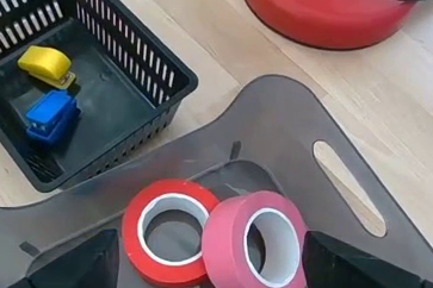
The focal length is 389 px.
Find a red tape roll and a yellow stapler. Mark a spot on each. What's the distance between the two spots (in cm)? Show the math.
Red tape roll: pixel (171, 233), depth ≈ 24.8 cm
Yellow stapler: pixel (46, 66), depth ≈ 27.1 cm
Offset across the image ≈ 14.4 cm
Depth offset = 27.1 − 24.8 = 2.3 cm
Straight-line distance = √(offset across the image² + depth offset²) = √(14.4² + 2.3²) = 14.6 cm
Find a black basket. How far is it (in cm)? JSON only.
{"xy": [139, 57], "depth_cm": 26.4}
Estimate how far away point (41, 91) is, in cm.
28.9
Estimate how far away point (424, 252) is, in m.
0.250
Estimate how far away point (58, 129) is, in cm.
26.6
